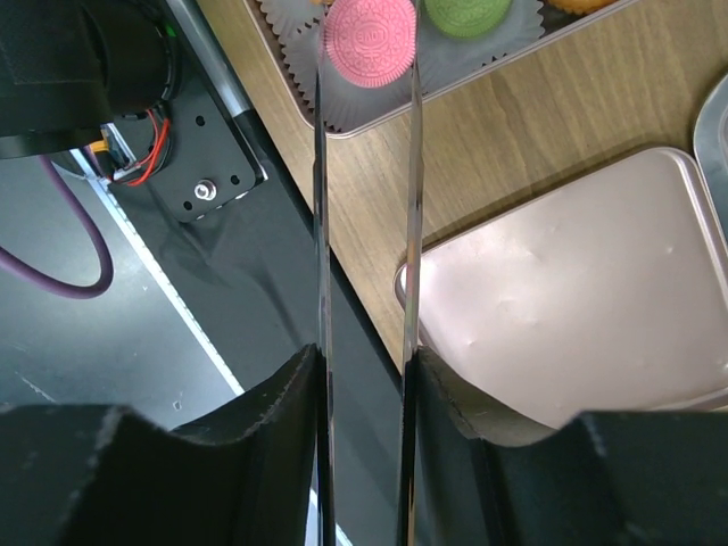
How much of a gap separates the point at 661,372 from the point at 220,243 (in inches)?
12.52

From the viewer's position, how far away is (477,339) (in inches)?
12.34

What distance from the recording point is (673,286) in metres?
0.276

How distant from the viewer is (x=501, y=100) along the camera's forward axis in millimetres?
249

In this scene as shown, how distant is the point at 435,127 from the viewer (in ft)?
0.853

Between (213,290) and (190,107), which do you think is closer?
(190,107)

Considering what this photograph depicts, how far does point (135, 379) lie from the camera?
38.1cm

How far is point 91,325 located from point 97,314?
0.014 meters

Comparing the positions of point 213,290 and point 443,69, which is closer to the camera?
point 443,69

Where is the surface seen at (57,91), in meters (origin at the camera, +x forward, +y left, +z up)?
(0.160, 0.113, 0.067)

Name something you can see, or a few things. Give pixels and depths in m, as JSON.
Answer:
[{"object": "paper cup", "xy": [299, 54], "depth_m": 0.226}]

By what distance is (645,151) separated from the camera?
244 millimetres

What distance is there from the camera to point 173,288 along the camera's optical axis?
1.099ft

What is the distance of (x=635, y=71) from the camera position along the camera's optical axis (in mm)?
232

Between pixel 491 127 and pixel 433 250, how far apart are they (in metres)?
0.082

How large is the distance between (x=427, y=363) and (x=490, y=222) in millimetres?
176

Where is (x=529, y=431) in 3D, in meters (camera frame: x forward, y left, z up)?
(0.074, -0.027, -0.026)

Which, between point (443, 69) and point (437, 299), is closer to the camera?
point (443, 69)
